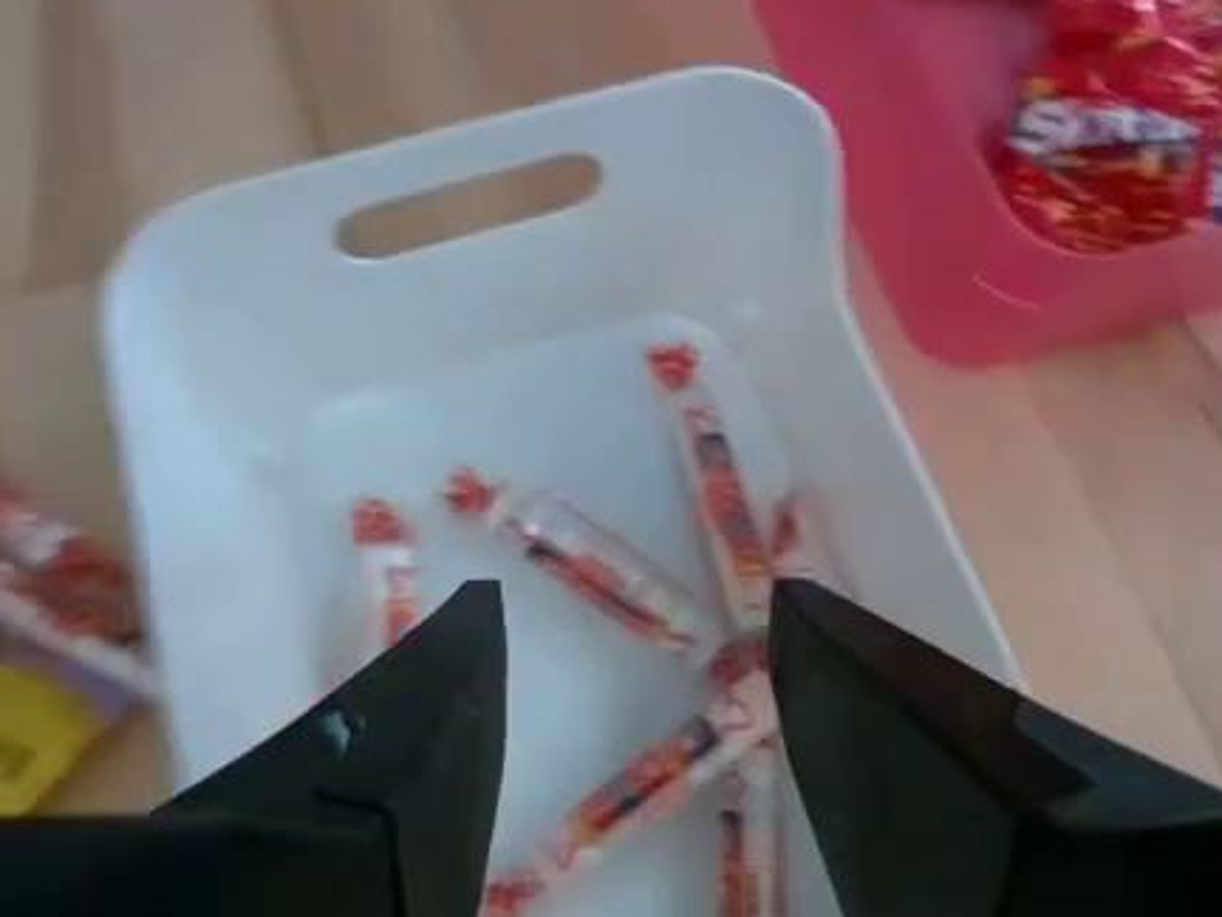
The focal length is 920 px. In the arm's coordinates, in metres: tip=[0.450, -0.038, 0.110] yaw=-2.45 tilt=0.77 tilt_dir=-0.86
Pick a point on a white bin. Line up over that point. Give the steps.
White bin: pixel (213, 281)
Spot straight below the gripper: (633, 742)
Error right in the image ≈ -0.082 m
Error up in the image ≈ 0.078 m
Image right, in the arm's axes = (cos(yaw), sin(yaw)) = (cos(-2.45), sin(-2.45)) = (-0.770, -0.638)
Image up, in the arm's axes = (-sin(yaw), cos(yaw)) = (0.638, -0.770)
Move = error right * image right + error up * image up = -0.082 * (-0.770, -0.638) + 0.078 * (0.638, -0.770) = (0.113, -0.008) m
Goal = tip + move = (0.450, -0.038) + (0.113, -0.008) = (0.563, -0.046) m
Distance to move = sqrt(0.113^2 + (-0.008)^2) = 0.113 m
Lined up before the move (within 0.02 m)? 0.113 >= 0.02, so no
